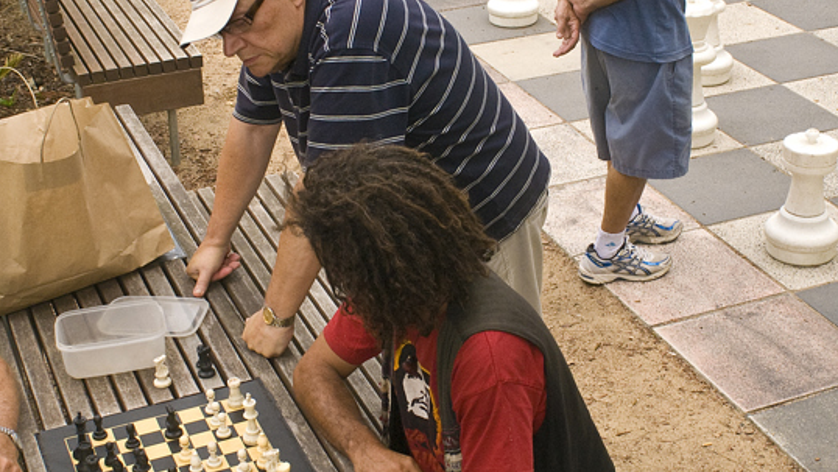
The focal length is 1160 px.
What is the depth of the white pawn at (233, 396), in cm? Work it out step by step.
Endpoints: (233, 376), (233, 411)
Actual span ≈ 7.8 cm
Span in pixels = 411 - 376 = 35 px
Depth = focal length · actual span / span in pixels = 1160 · 7.8 / 35 = 258.5 cm
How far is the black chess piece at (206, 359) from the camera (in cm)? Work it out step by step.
Endpoints: (200, 343), (209, 379)
Actual span ≈ 8.6 cm
Span in pixels = √((209 - 200)² + (379 - 343)²) = 37 px
Depth = focal length · actual span / span in pixels = 1160 · 8.6 / 37 = 269.6 cm
